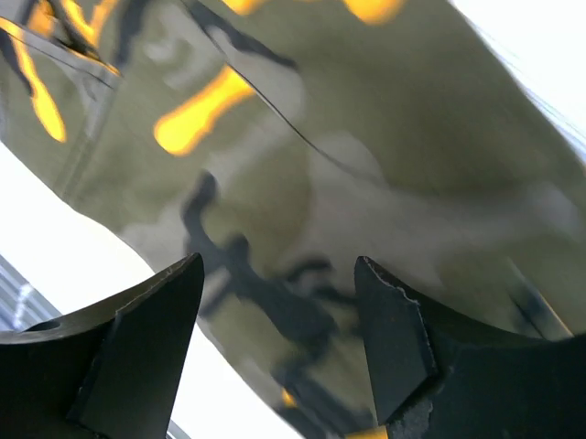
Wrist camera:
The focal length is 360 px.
the point at (65, 139) z-depth (centimetres): 21.3
the point at (477, 275) to the point at (562, 244) dist (centimetres): 3.3
direct distance the point at (252, 293)–the point at (37, 159) (centimetres): 16.2
the point at (477, 275) camera range (centimetres): 15.2
the point at (143, 63) depth (from camera) (centimetres): 18.2
